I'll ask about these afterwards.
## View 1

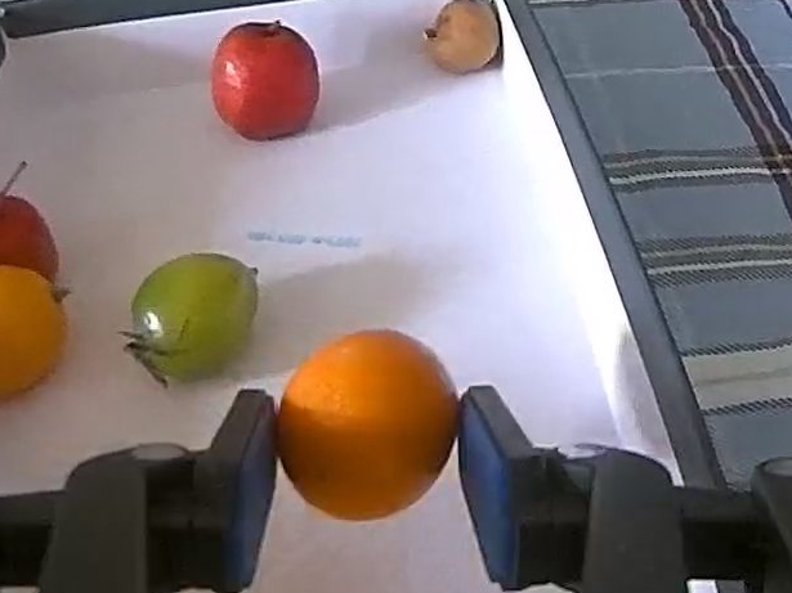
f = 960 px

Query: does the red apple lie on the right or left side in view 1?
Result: Left
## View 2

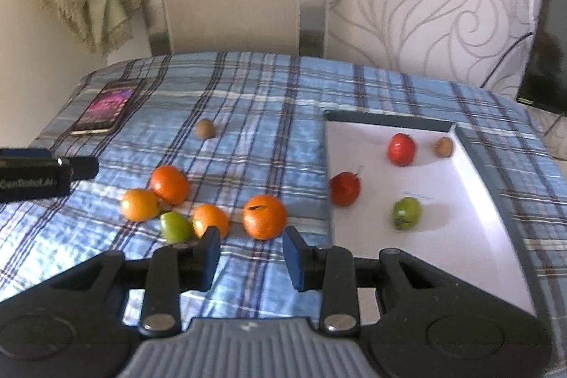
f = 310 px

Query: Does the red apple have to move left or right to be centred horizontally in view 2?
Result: Left
